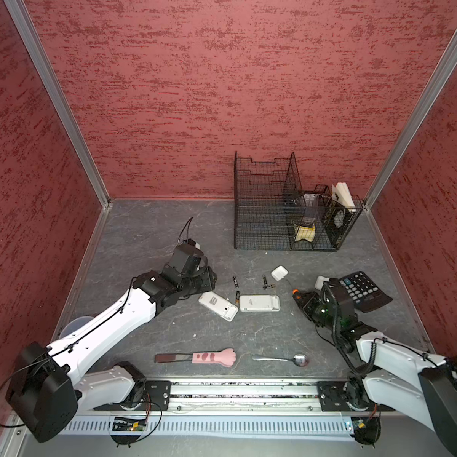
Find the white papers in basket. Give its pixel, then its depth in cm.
(340, 192), 99.8 cm
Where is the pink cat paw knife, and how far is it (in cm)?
(227, 357), 79.6 cm
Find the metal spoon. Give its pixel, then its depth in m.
(301, 360), 0.794 m
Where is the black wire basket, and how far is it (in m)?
(272, 211), 1.205 m
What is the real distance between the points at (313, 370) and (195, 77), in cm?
95.2
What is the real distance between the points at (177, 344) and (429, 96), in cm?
112.5
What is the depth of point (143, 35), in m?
0.777
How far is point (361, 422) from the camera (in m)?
0.730
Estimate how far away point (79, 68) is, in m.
0.851
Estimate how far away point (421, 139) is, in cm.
96.0
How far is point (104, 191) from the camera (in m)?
1.235
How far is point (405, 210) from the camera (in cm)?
103.2
